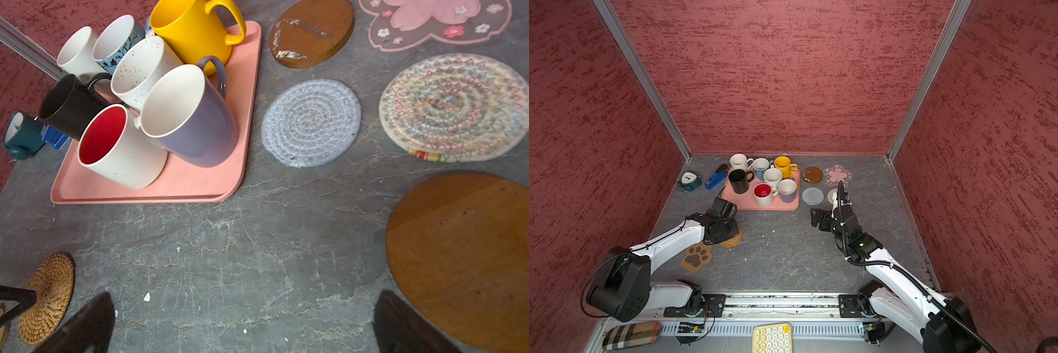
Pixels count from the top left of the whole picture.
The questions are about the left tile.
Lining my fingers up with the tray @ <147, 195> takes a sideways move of twelve centimetres to the left.
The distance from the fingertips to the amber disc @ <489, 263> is nineteen centimetres.
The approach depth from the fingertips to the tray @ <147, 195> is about twenty-five centimetres.
